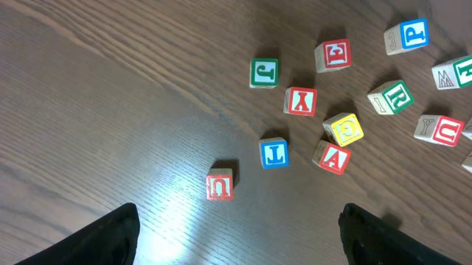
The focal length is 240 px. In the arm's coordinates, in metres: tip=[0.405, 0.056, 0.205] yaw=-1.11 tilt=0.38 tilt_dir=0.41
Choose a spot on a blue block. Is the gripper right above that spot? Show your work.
Blue block: pixel (414, 28)
Spot straight below the gripper: (233, 146)
Offset right in the picture ≈ 0.198 m
Offset up in the picture ≈ 0.137 m
Picture right, in the arm's axes = (cos(yaw), sin(yaw)) = (cos(-1.11), sin(-1.11)) = (0.445, -0.896)
Picture up, in the arm's axes = (-sin(yaw), cos(yaw)) = (0.896, 0.445)
Move = offset right × picture right + offset up × picture up = 0.198 × (0.445, -0.896) + 0.137 × (0.896, 0.445) = (0.211, -0.116) m
Goal = tip + move = (0.405, 0.056) + (0.211, -0.116) = (0.616, -0.060) m
Distance to move = √(0.211² + (-0.116)²) = 0.241 m
Lined up (within 0.02 m)? 0.241 ≥ 0.02, so no
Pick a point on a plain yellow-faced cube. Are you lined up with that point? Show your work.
Plain yellow-faced cube: pixel (343, 129)
Spot straight below the gripper: (233, 146)
Offset right in the picture ≈ 0.125 m
Offset up in the picture ≈ 0.025 m
Picture right, in the arm's axes = (cos(yaw), sin(yaw)) = (cos(-1.11), sin(-1.11)) = (0.445, -0.896)
Picture up, in the arm's axes = (-sin(yaw), cos(yaw)) = (0.896, 0.445)
Move = offset right × picture right + offset up × picture up = 0.125 × (0.445, -0.896) + 0.025 × (0.896, 0.445) = (0.078, -0.101) m
Goal = tip + move = (0.405, 0.056) + (0.078, -0.101) = (0.483, -0.045) m
Distance to move = √(0.078² + (-0.101)²) = 0.128 m
Lined up (within 0.02 m)? 0.128 ≥ 0.02, so no
